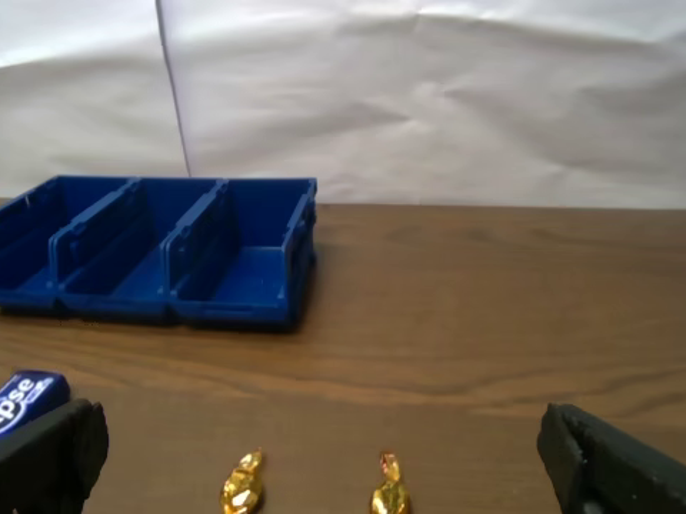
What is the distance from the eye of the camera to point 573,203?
1.936 feet

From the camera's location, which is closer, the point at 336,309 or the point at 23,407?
the point at 23,407

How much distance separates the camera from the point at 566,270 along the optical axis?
475 mm

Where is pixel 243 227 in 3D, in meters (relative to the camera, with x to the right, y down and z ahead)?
(-0.108, -0.032, 0.505)

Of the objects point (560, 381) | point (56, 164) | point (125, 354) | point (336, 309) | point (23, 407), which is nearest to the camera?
point (23, 407)

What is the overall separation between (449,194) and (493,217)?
6.1 cm

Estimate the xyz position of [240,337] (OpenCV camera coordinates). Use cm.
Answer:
(-8.6, 6.8, 38.9)

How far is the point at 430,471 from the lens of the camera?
0.279m

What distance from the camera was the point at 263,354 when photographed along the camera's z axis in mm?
371

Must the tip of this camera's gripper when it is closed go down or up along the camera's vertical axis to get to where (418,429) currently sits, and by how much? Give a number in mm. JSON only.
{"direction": "down", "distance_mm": 82}

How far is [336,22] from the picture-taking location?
0.495 metres

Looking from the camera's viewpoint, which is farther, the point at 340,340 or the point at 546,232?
the point at 546,232

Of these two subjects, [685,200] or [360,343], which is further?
[685,200]

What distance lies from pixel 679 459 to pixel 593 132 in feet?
1.242

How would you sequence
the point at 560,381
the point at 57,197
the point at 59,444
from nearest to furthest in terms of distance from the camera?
1. the point at 59,444
2. the point at 560,381
3. the point at 57,197

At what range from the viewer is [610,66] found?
0.508m

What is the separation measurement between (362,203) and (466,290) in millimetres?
217

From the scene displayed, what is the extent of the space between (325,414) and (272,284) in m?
0.165

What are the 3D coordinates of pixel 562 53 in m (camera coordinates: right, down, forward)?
(0.233, -0.217, 0.504)

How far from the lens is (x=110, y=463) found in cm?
28.4

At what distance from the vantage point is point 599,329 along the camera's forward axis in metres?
0.394

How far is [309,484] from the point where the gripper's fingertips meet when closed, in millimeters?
202

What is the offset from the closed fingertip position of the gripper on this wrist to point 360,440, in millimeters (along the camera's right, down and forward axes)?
(14, 86, 200)

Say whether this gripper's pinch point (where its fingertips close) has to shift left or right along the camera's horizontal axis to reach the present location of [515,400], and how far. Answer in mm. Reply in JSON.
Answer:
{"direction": "right", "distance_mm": 123}

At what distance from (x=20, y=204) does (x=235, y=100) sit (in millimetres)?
253

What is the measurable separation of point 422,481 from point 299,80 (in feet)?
1.407

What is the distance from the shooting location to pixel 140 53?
1.758ft
